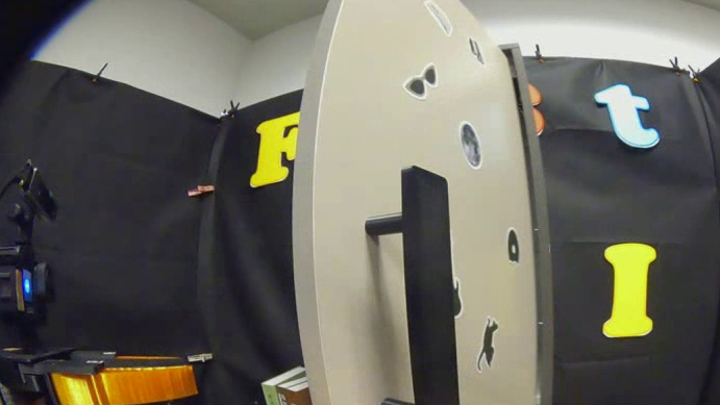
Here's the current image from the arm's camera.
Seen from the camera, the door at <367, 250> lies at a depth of 7 in.
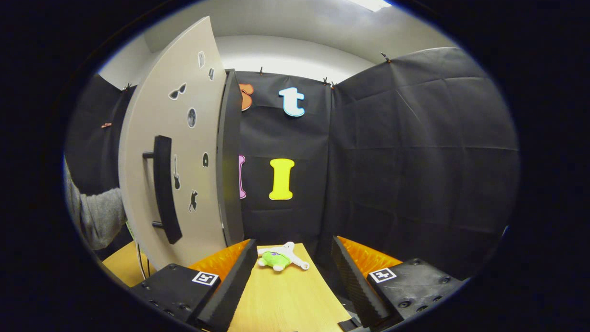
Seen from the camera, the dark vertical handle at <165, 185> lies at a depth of 5 in.
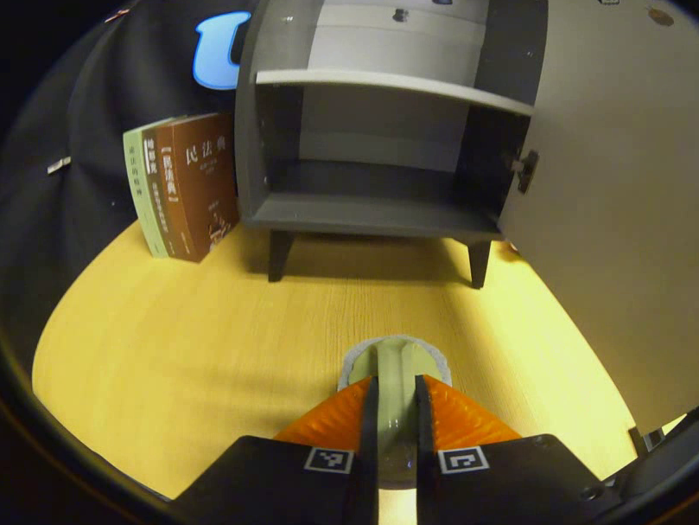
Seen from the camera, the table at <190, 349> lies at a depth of 12 in.
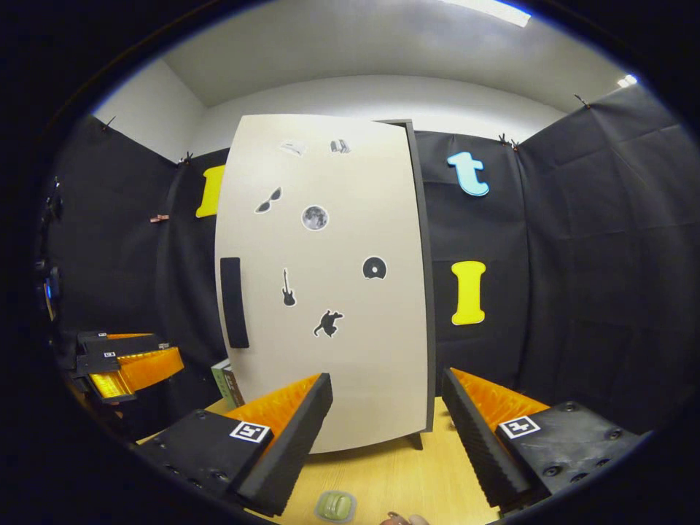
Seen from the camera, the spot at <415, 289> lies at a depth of 15 in.
